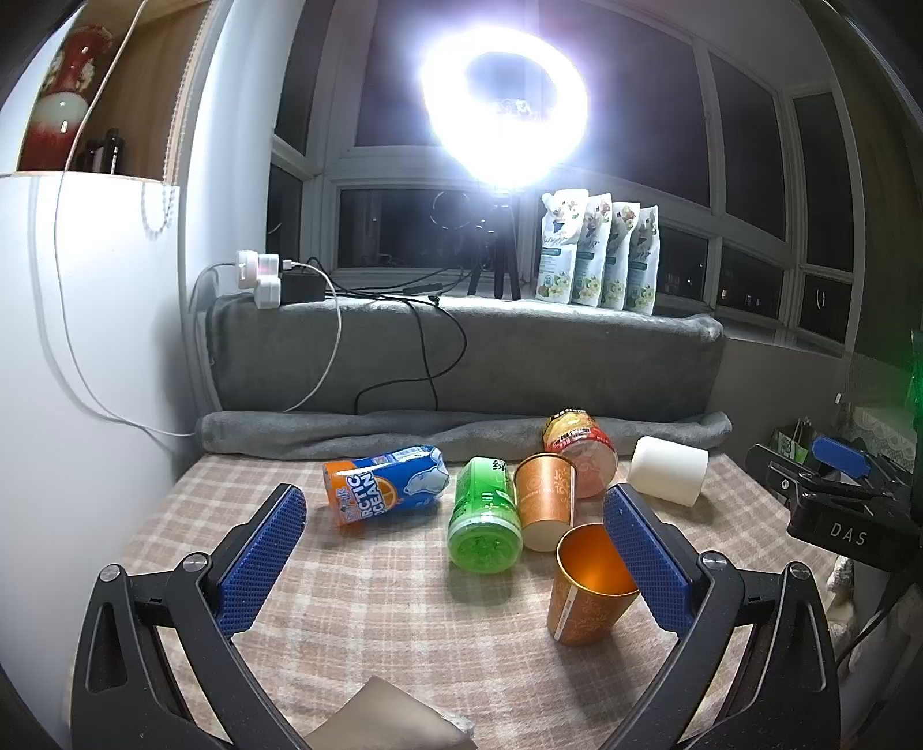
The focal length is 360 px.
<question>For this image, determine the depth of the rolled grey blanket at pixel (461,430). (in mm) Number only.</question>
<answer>455</answer>
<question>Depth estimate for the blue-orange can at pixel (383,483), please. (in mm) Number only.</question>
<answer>329</answer>
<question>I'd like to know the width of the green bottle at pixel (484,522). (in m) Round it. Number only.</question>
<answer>0.06</answer>
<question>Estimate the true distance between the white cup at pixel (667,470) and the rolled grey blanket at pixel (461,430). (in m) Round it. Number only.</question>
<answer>0.26</answer>
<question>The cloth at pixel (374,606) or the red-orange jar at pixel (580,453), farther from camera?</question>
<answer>red-orange jar</answer>
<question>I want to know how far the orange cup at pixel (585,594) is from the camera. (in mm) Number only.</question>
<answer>176</answer>
